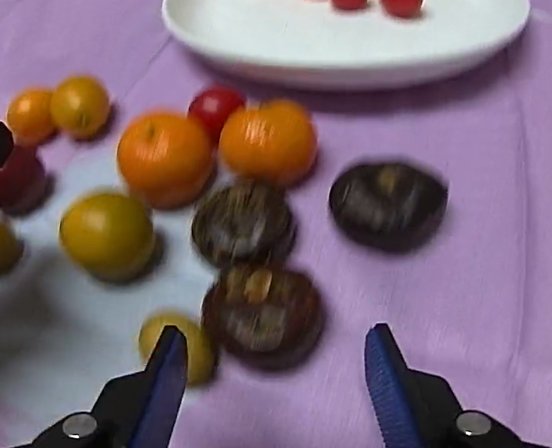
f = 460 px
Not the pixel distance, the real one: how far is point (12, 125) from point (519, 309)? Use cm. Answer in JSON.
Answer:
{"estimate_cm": 28.8}
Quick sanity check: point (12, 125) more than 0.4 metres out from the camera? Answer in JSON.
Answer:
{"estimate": false}
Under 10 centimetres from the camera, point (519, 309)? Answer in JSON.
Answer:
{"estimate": false}
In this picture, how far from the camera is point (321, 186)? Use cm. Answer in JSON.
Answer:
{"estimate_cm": 20.8}
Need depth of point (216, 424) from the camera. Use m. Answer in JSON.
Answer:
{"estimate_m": 0.147}
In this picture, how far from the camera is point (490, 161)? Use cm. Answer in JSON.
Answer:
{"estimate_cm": 20.2}
